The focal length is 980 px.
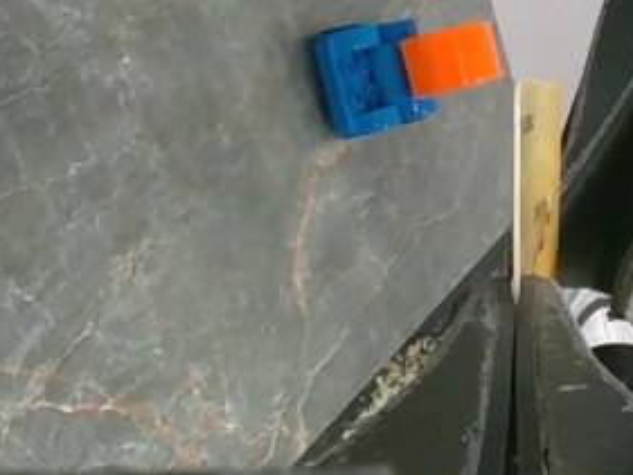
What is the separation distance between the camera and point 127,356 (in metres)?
0.390

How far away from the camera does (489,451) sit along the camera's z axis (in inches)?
3.32

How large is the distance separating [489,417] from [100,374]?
303mm

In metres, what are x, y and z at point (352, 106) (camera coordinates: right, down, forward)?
(0.020, -0.068, 0.509)

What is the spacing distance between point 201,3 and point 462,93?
25.8 centimetres

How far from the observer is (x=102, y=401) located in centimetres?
37.8

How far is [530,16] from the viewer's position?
740mm

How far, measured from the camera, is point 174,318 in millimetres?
413

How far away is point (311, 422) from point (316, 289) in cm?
6.4

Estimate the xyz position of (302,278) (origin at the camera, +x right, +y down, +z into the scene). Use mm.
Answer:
(-4, 19, 487)

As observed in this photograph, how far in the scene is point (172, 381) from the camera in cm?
40.7

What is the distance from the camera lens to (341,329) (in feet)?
1.656

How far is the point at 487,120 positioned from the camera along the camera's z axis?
27.08 inches

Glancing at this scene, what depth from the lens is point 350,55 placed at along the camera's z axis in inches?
19.94

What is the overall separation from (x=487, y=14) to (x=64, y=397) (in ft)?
1.534

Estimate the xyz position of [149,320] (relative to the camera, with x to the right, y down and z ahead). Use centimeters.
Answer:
(-6.1, 3.1, 40.1)

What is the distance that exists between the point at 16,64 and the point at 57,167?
38 millimetres
